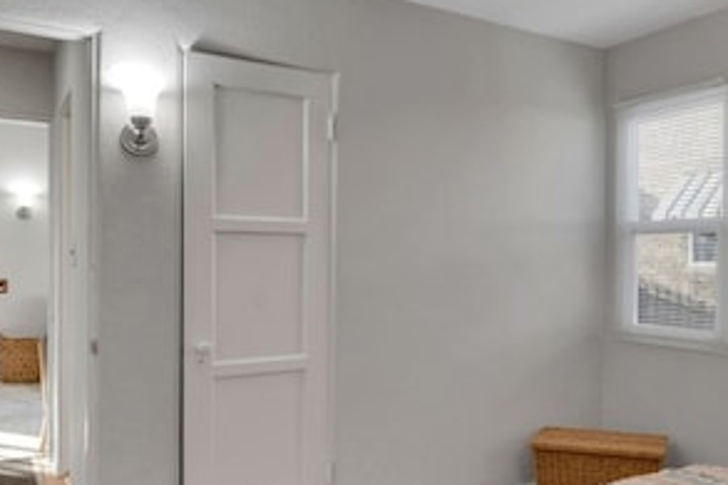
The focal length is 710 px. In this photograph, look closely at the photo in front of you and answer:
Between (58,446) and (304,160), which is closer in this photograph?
(304,160)

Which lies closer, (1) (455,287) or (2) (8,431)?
(1) (455,287)

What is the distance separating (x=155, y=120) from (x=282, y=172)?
552 mm

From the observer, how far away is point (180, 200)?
323cm

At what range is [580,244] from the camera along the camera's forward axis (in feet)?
13.5

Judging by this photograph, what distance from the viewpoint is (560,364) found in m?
4.03

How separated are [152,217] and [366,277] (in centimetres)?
99

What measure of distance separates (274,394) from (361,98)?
1464 millimetres

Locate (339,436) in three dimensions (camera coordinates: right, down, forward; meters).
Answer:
(-0.10, 0.94, 3.46)

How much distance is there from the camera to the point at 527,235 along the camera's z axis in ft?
13.0

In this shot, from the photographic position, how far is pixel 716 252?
3453 millimetres

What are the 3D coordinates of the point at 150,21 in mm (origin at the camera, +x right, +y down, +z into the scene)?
(-836, -895, 3243)

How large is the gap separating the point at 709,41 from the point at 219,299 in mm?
2731

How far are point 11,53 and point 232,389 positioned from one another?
286 centimetres

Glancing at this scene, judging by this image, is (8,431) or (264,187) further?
(8,431)

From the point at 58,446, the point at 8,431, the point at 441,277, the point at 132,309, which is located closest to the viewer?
the point at 132,309

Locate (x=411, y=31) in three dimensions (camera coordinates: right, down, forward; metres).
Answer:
(0.27, -1.06, 3.72)

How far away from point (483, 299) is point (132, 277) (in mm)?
1731

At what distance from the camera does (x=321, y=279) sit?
3459 millimetres

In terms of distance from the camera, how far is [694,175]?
12.0 ft

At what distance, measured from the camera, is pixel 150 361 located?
124 inches

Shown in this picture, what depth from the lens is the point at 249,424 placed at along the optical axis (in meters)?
3.28

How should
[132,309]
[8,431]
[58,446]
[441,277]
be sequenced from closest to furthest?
[132,309] < [441,277] < [58,446] < [8,431]
